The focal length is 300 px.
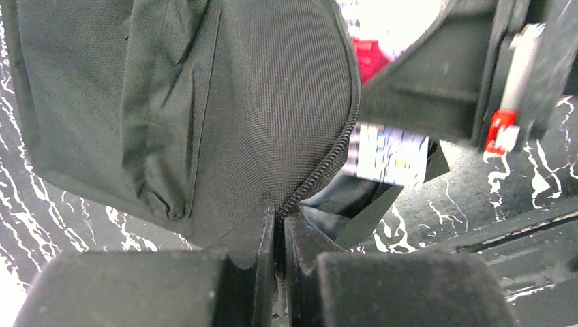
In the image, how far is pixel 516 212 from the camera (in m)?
0.319

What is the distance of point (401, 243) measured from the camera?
1.151 feet

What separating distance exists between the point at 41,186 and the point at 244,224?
0.483 metres

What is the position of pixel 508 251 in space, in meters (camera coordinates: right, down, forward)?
(0.256, 0.097, 0.331)

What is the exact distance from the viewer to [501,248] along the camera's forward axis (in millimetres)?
332

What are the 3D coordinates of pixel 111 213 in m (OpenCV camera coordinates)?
(-0.247, 0.068, 0.420)

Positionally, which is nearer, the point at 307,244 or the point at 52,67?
the point at 307,244

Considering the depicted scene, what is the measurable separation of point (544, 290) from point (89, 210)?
59.4 centimetres

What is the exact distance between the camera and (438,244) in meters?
0.343

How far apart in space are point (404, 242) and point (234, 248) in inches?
12.57

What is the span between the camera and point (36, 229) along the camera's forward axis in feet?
1.493

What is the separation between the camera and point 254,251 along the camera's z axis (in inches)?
3.12

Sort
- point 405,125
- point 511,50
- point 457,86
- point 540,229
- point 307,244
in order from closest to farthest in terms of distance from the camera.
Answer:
point 307,244 → point 511,50 → point 457,86 → point 405,125 → point 540,229

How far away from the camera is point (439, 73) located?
14.7cm

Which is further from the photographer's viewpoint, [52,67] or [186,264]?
[52,67]

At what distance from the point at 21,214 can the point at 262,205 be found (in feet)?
1.713

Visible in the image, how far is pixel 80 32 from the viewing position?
41.2 centimetres

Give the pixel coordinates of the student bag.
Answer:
(259, 95)
